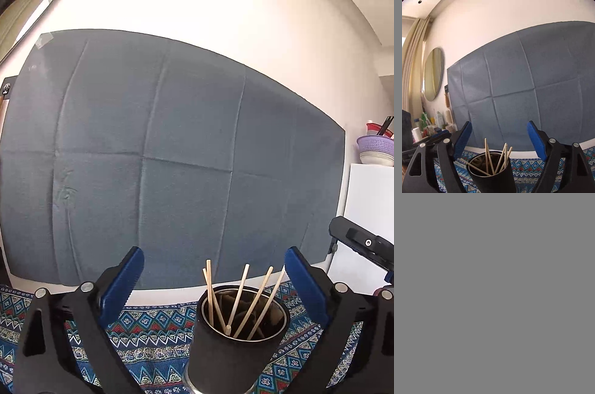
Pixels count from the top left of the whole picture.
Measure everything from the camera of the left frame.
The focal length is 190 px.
Distance from the spot at pixel (108,161) to the patterned cloth at (153,326) in m?
Answer:
0.332 meters
How far back from the lens is the patterned cloth at (153,326) in m?
Answer:
0.289 meters
How far away does the black cup at (240,339) sit from the point where this was shot in m?
Answer:
0.128 meters
Checking: how far is the spot at pixel (254,267) from my camera right now in m?
Answer:
0.515 meters
The spot at pixel (288,110) and the spot at pixel (108,161): which of them is farther from the lens?
Answer:
the spot at pixel (288,110)
I want to know how far the spot at pixel (114,239) is from the camera. Report lengths in m.
Answer:
0.362 meters
How far does the spot at pixel (296,280) lie from the point of view of this shot in m?
Answer:
0.086 meters
